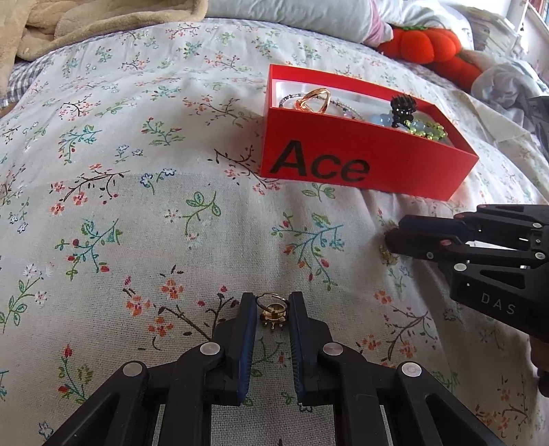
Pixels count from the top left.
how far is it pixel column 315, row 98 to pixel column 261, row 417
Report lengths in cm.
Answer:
approx. 22.5 cm
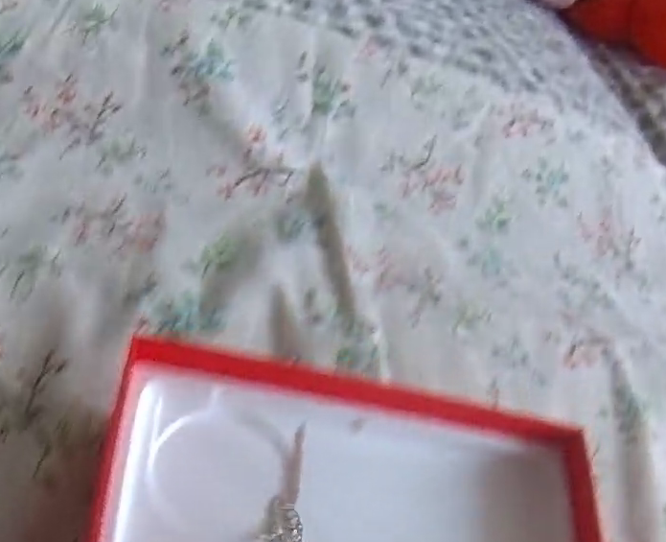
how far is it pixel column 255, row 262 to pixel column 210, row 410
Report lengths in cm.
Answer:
approx. 12.2 cm
